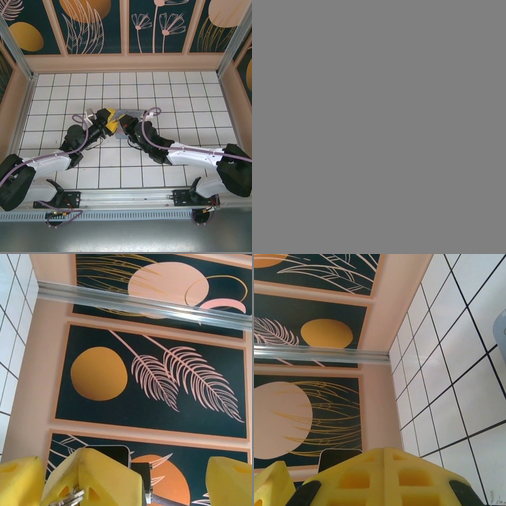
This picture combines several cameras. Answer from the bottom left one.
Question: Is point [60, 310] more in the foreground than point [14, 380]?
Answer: No

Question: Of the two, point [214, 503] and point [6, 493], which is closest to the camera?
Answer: point [6, 493]

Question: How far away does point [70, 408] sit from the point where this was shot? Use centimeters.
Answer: 74.3

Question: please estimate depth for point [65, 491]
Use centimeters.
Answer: 10.3

